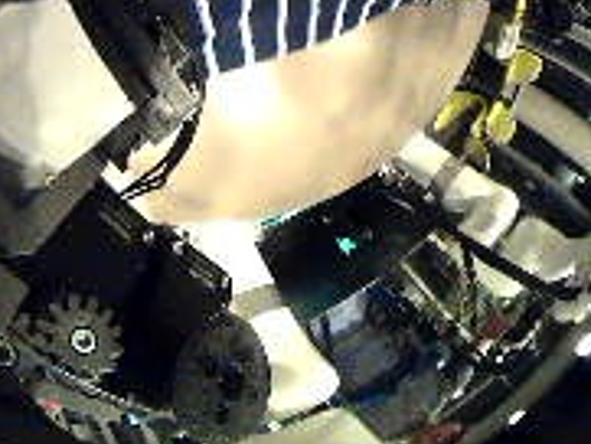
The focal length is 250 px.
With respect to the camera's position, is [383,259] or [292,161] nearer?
[292,161]

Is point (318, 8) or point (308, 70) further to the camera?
point (308, 70)

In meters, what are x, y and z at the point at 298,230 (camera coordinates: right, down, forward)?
(0.007, 0.018, 0.596)

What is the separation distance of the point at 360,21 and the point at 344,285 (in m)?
0.464

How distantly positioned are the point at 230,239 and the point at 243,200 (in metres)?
0.139

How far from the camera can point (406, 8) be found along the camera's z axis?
0.203 meters

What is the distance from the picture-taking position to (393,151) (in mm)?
445

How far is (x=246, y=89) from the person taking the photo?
0.584 ft

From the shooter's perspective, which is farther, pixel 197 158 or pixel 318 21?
pixel 197 158

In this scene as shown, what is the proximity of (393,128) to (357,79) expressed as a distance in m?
0.161

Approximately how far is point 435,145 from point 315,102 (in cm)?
42.8

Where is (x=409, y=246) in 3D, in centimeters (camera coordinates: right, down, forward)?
(24.0, 7.2, 56.4)

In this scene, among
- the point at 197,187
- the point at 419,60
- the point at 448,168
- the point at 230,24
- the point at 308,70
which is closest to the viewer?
the point at 230,24

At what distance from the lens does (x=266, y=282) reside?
0.412 meters

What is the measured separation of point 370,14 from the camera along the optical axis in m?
0.178

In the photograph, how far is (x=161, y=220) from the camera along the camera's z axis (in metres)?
0.263

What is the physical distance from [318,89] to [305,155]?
0.088 meters

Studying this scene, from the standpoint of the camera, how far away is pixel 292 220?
56.3 cm

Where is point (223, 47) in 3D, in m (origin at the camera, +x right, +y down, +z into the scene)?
(-0.045, -0.111, 0.130)

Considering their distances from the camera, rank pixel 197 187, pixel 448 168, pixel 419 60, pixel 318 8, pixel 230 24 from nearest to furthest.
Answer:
1. pixel 230 24
2. pixel 318 8
3. pixel 197 187
4. pixel 419 60
5. pixel 448 168

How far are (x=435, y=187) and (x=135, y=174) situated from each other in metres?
0.556

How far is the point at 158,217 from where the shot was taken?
0.255m

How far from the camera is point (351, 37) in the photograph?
193mm
